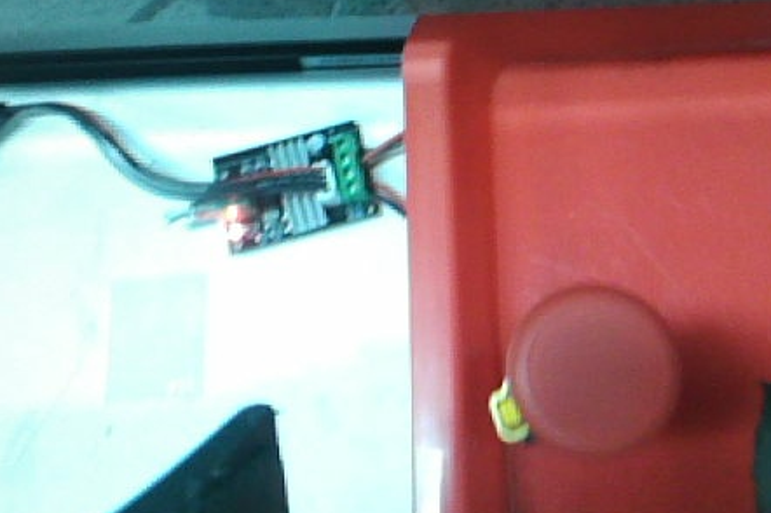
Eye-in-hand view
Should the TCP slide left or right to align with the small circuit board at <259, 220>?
Should be left.
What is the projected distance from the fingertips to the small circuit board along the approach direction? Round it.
Approx. 16 centimetres.
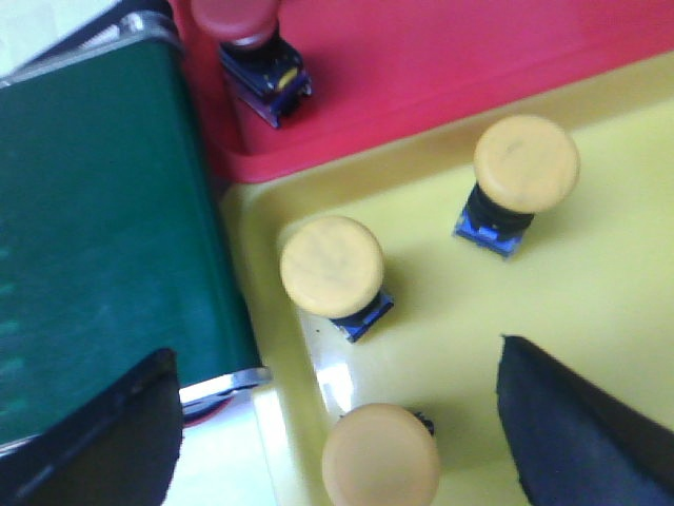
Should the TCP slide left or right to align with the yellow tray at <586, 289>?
Should be right.
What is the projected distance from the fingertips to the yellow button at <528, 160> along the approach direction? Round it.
Approx. 9 centimetres.
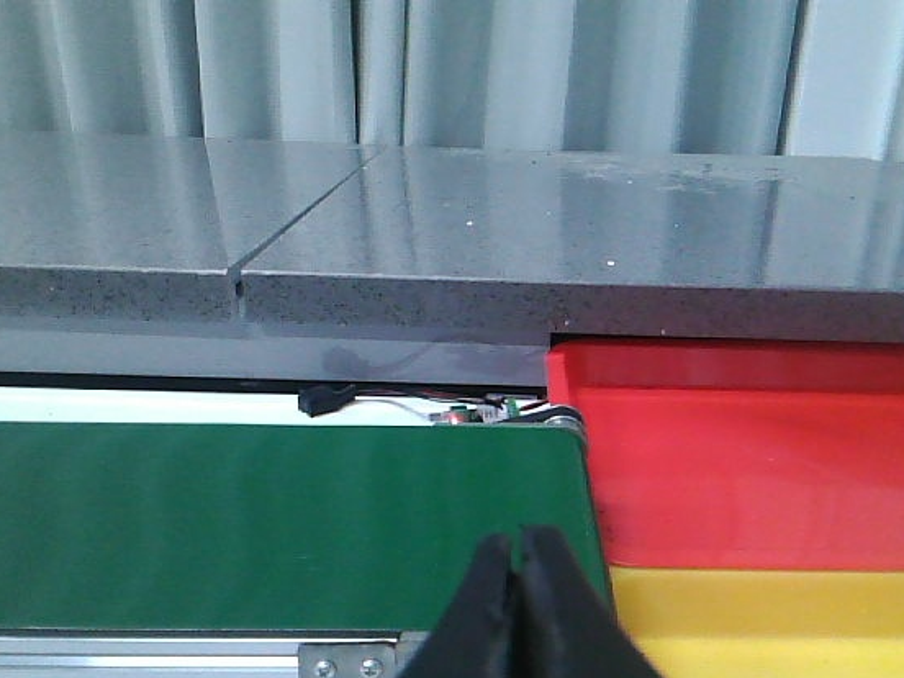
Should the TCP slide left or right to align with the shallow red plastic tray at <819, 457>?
Should be right.
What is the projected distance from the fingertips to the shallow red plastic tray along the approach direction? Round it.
Approx. 37 centimetres.
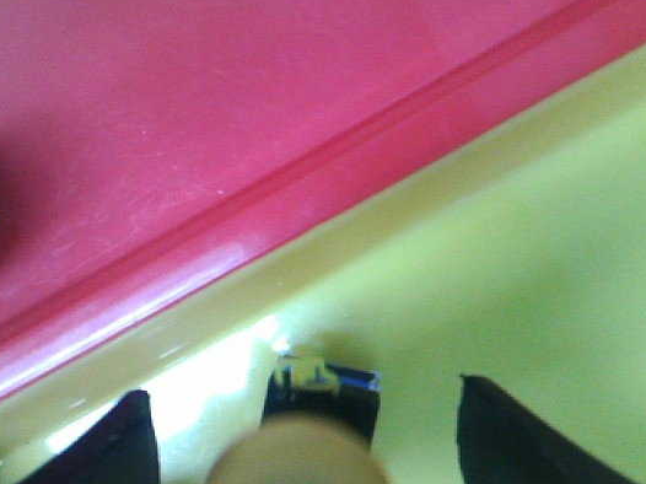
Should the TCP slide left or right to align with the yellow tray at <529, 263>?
Should be right.
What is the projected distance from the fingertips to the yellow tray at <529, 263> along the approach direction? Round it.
Approx. 8 centimetres.
